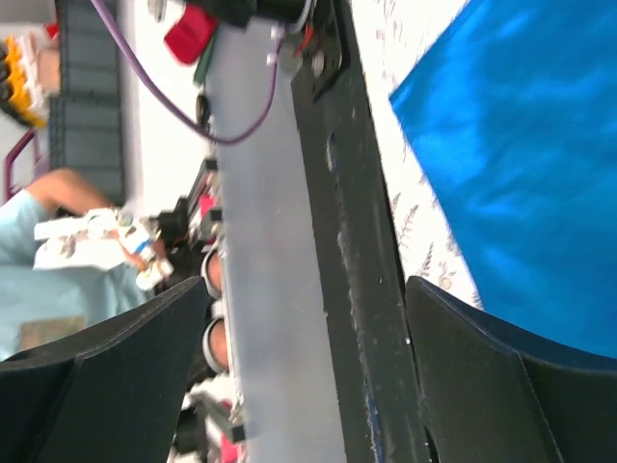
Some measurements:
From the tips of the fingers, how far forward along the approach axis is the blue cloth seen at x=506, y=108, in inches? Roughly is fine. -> 4
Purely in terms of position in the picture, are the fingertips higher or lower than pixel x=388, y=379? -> higher
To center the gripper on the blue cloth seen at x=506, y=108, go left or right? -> right
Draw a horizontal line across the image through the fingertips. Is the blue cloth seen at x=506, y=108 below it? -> no
